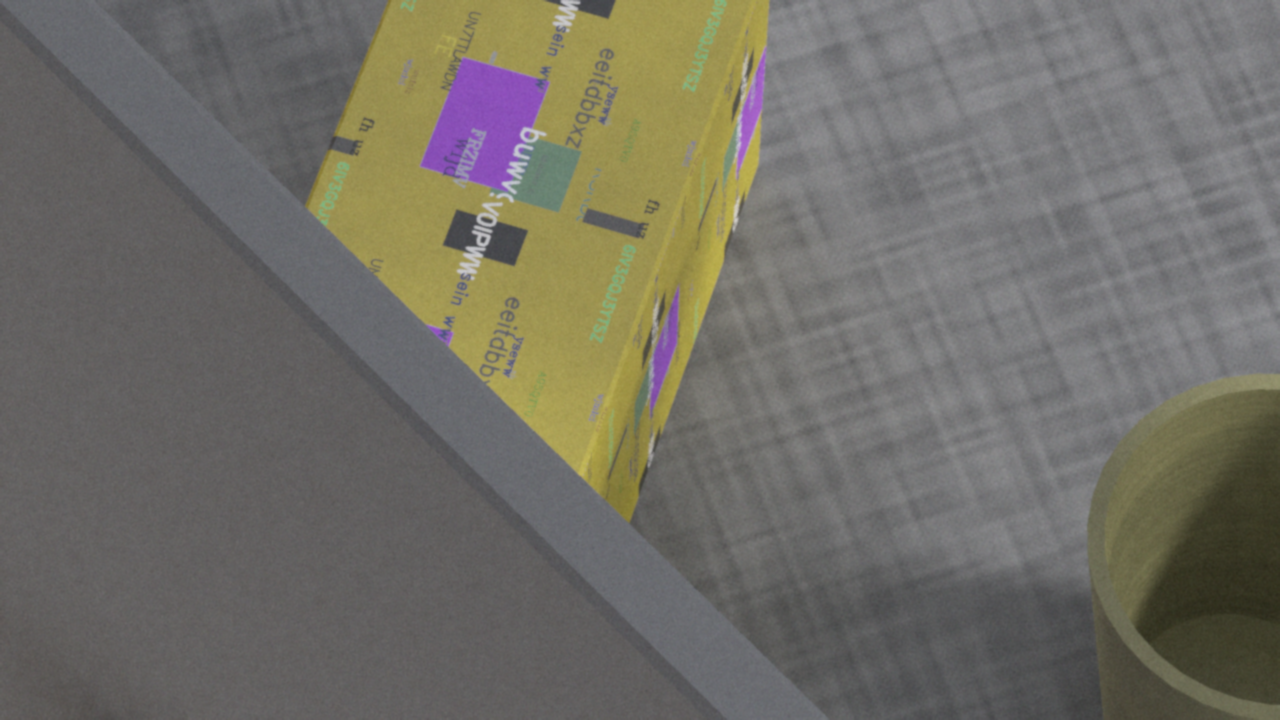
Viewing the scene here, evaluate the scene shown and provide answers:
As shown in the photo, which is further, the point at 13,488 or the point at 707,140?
the point at 707,140

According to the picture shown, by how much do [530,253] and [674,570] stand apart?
44.1 centimetres

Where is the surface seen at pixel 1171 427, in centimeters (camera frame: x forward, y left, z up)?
(90.1, -9.1, -1.2)

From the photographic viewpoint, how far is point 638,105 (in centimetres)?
92.4

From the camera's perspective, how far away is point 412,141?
0.920m

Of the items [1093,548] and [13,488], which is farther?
[1093,548]

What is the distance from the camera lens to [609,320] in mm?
904

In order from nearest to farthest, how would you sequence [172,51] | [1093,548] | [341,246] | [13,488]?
[341,246] < [13,488] < [1093,548] < [172,51]

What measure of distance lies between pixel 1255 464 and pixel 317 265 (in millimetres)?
457

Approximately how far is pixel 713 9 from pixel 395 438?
45.6 cm

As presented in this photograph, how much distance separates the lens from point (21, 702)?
687 mm

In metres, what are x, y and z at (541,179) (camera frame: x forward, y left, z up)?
(0.917, 0.017, 0.032)

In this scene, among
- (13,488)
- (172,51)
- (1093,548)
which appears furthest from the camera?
(172,51)

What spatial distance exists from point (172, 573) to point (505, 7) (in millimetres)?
363

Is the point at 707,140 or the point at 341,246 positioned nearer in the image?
the point at 341,246

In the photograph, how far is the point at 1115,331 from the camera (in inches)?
38.99

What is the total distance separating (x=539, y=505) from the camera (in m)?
0.473

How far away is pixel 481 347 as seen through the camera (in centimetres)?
90.2

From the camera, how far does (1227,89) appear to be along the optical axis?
1.015 metres

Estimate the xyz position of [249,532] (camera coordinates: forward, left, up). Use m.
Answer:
(0.545, 0.041, -0.018)

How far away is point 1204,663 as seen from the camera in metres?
0.955

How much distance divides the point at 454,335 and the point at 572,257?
25mm

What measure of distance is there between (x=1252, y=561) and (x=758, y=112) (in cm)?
12.7
